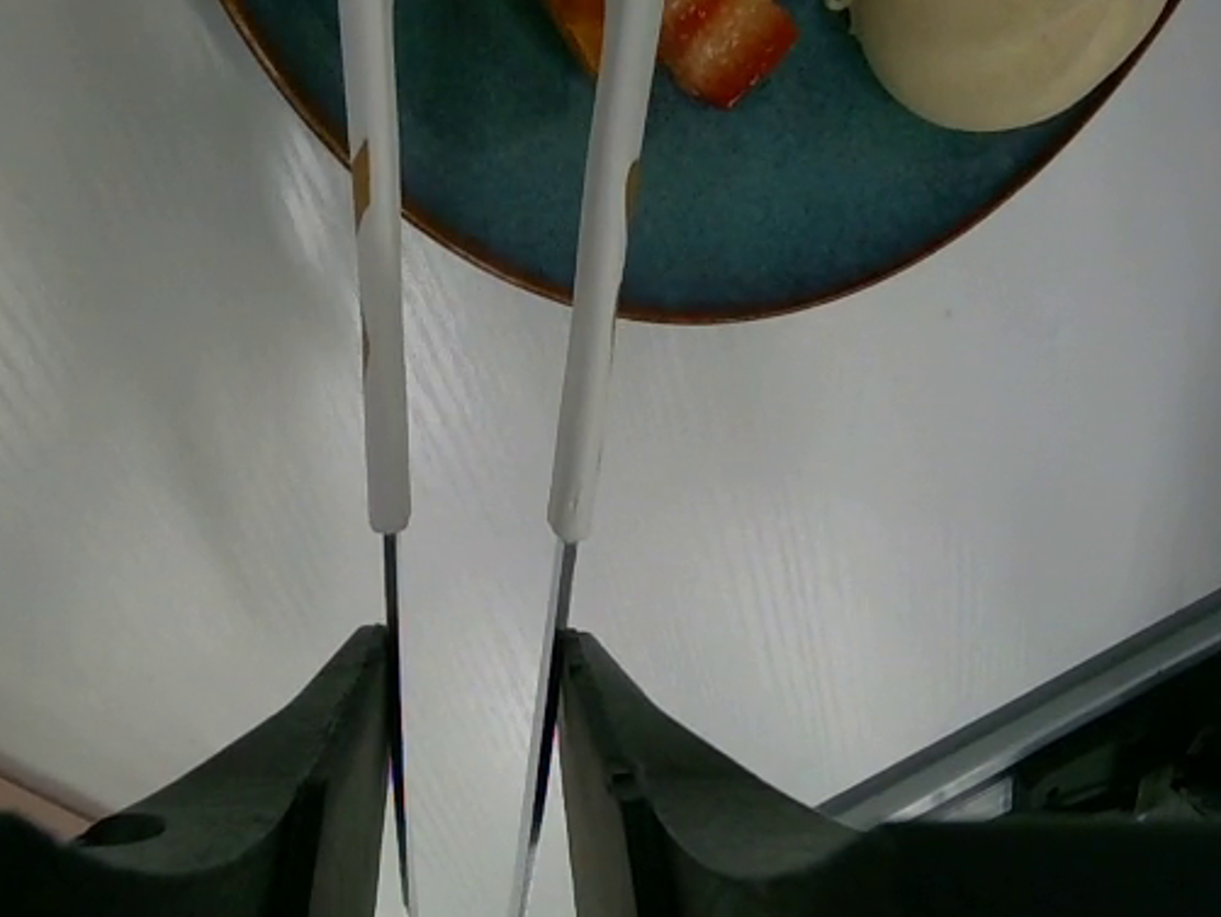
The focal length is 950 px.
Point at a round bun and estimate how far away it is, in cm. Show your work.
Location: (988, 32)
Endpoints: (857, 34), (1144, 34)
Apparent size = 1144 − 857 = 287 px
Real size ≈ 5.0 cm
Depth = focal length × real size / apparent size = 950 × 5.0 / 287 = 16.6 cm
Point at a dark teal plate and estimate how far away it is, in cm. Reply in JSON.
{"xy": [784, 203], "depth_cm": 19.5}
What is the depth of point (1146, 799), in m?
0.385
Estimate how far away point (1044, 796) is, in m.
0.374
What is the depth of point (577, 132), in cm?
17.8
